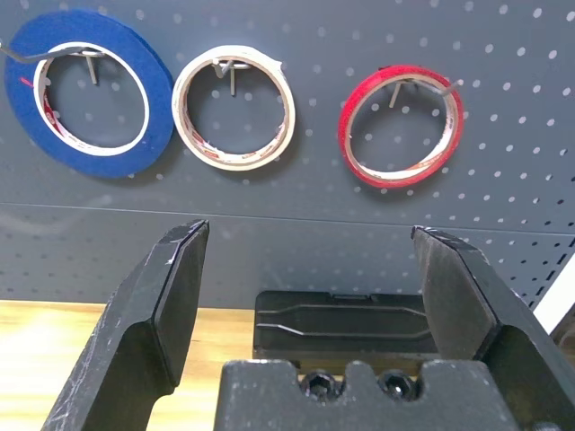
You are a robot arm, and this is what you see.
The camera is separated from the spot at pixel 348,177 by 0.313 m.
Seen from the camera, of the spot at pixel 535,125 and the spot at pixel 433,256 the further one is the spot at pixel 535,125.
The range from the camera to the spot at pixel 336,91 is 0.272 m.
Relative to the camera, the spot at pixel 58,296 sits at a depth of 0.385 m.
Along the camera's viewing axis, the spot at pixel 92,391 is 0.062 m out.
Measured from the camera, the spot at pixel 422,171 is 0.281 m away.
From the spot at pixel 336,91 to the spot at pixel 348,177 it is 0.076 m.
